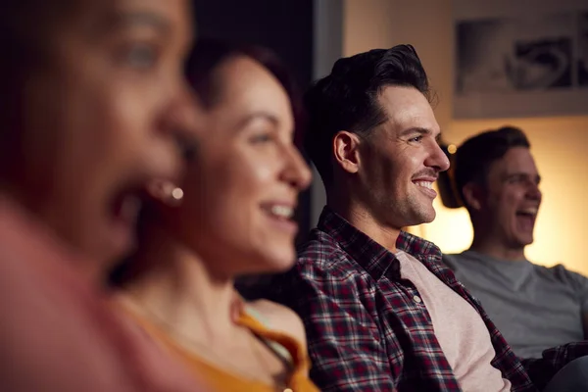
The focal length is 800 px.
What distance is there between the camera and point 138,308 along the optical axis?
60 cm

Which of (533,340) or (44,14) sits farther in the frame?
(533,340)

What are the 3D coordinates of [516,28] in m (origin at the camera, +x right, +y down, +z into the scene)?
(0.75, -0.56, 2.69)

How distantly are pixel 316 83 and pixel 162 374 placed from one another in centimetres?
114

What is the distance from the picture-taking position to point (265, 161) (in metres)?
0.60

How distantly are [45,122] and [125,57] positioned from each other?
5 cm

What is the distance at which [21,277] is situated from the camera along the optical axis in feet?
0.98

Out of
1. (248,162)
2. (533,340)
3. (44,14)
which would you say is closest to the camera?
(44,14)

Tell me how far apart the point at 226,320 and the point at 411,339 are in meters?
0.53

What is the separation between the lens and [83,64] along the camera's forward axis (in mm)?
353

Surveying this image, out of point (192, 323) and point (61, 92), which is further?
point (192, 323)

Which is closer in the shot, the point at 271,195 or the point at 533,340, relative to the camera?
the point at 271,195

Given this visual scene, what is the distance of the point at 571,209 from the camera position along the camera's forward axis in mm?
2703

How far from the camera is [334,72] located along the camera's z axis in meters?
1.42

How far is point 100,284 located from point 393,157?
102 centimetres

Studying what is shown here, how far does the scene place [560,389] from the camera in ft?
4.34

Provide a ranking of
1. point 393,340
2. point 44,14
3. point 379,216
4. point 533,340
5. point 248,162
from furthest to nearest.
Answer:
point 533,340, point 379,216, point 393,340, point 248,162, point 44,14

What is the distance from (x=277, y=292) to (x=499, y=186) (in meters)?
1.11

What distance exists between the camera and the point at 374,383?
105cm

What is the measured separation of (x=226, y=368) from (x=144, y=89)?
0.30m

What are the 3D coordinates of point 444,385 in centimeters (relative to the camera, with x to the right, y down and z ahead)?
(21, 26, 112)

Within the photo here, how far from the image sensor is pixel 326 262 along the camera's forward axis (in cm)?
118

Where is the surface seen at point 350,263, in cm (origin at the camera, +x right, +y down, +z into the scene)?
(9, 10, 125)
